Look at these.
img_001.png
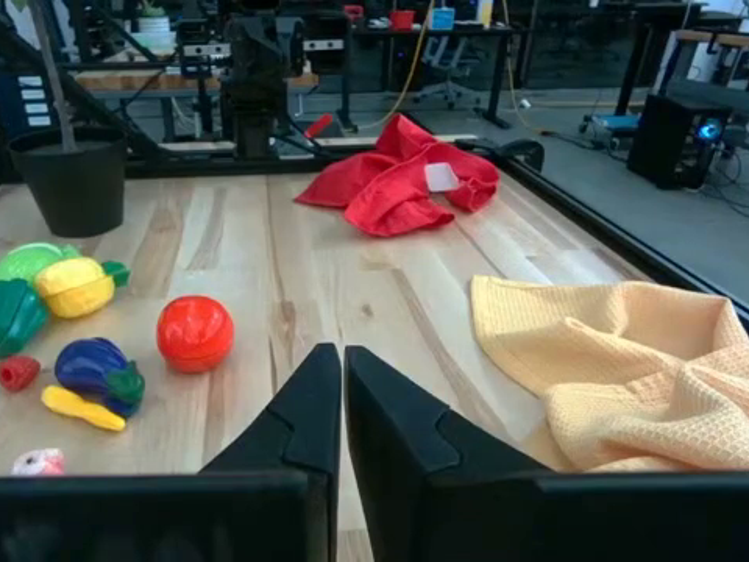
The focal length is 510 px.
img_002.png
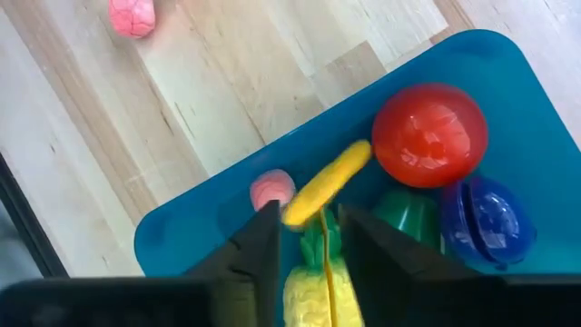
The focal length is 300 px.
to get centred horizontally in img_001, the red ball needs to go right.
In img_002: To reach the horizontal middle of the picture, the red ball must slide left.
